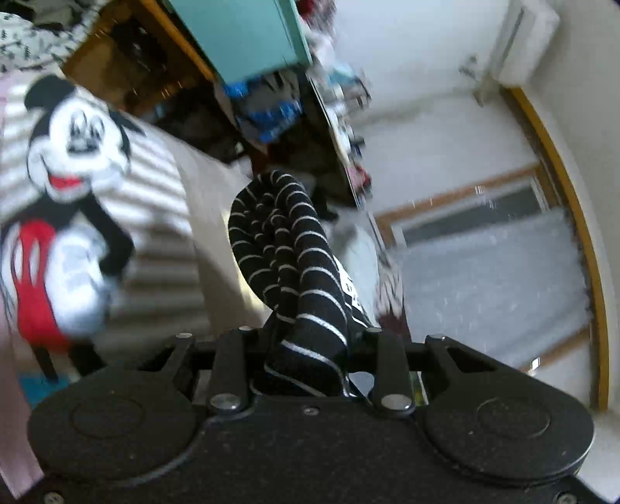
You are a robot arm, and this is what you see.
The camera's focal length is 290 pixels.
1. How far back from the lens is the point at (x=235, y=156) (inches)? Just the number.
45.3
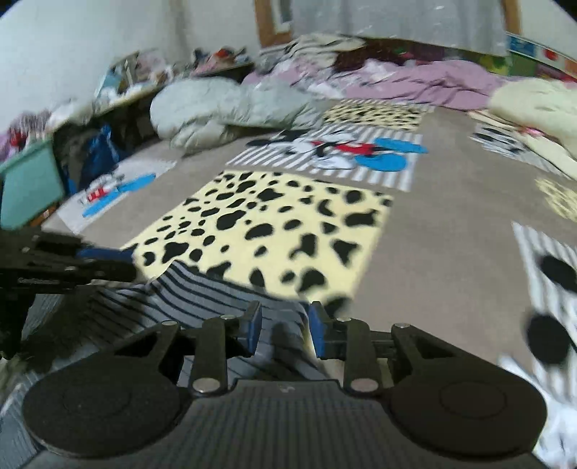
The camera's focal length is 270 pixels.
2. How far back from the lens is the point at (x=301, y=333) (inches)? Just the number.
7.0
